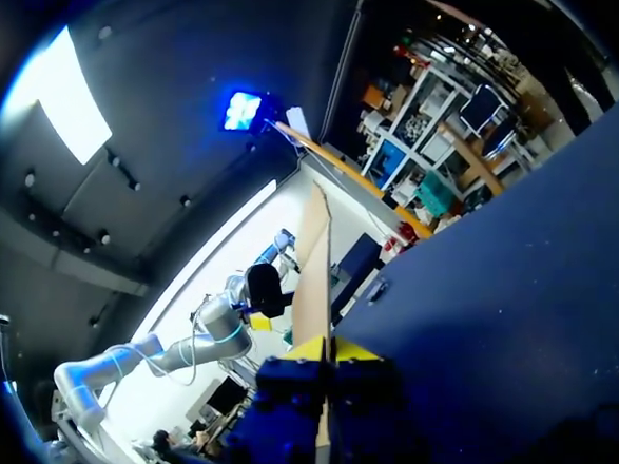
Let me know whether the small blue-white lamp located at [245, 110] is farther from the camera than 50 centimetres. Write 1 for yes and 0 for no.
1
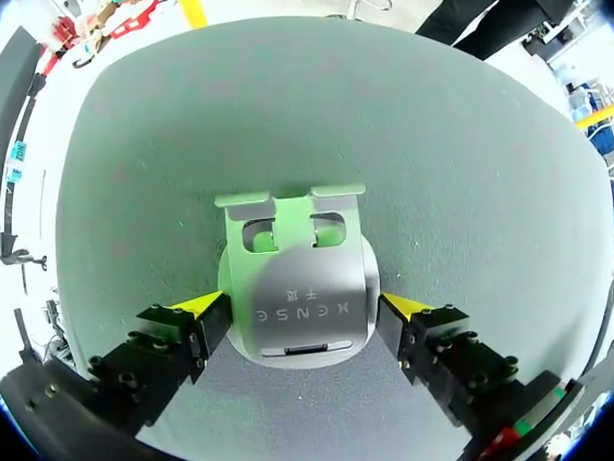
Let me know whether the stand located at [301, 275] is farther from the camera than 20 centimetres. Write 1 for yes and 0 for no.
0
